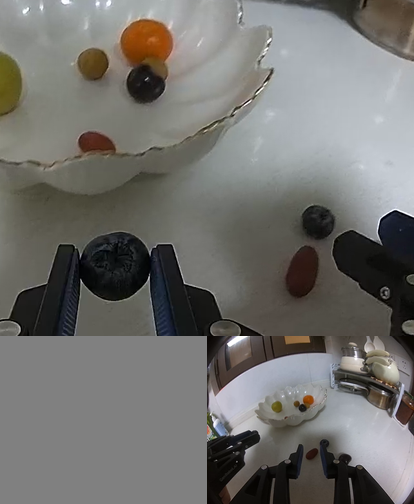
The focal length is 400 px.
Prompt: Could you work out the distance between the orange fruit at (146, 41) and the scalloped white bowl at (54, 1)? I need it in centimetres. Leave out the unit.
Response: 11.8

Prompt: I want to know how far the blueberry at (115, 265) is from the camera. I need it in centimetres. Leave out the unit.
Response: 11.2

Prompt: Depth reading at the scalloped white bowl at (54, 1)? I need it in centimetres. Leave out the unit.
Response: 34.4

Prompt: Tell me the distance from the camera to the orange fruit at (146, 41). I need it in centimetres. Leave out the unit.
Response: 31.5

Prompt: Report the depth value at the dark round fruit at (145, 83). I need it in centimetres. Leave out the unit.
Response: 28.7

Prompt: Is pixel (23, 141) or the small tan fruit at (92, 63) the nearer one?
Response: pixel (23, 141)

